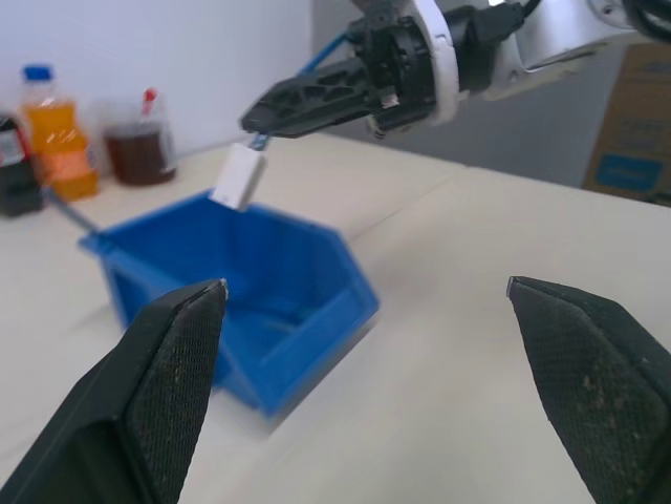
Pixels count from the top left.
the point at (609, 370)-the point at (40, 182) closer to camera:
The point at (609, 370)
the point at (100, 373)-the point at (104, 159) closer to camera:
The point at (100, 373)
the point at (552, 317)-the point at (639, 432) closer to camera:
The point at (639, 432)
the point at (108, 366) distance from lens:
64 mm
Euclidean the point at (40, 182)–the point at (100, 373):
613 mm
